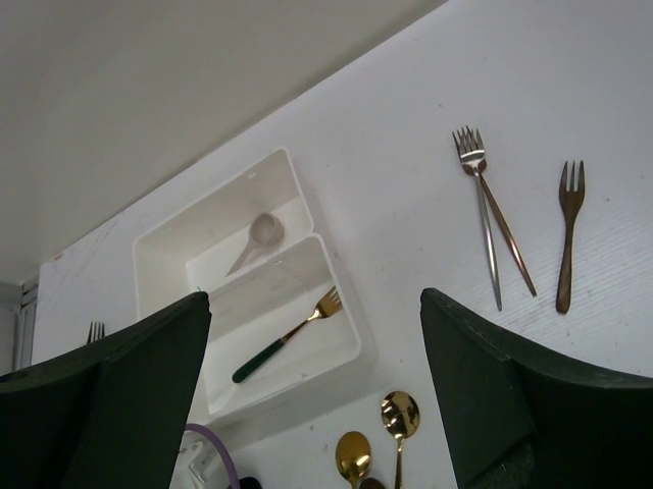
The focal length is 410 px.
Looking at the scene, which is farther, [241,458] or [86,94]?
[86,94]

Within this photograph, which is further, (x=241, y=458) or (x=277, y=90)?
(x=277, y=90)

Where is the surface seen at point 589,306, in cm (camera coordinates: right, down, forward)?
(24.7, 5.6, 37.8)

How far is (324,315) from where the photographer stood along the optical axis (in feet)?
1.610

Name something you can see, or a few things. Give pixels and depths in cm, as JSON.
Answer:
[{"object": "copper fork", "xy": [568, 204], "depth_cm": 41.6}]

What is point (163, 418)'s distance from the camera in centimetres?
10.6

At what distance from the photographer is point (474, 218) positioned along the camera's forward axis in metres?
0.458

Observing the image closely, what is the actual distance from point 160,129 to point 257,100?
0.164 metres

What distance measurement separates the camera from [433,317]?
0.130 metres

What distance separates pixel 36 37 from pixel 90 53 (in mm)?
57

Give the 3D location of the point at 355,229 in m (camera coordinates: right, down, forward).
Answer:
(0.035, -0.023, 0.524)

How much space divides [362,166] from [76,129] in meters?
0.436

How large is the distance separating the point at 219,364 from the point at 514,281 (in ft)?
1.239

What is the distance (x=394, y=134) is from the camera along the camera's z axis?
55.1cm

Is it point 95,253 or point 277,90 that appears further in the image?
point 95,253

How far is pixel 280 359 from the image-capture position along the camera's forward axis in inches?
19.62

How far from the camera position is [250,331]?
53.1 centimetres

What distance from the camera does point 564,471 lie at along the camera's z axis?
0.204 ft
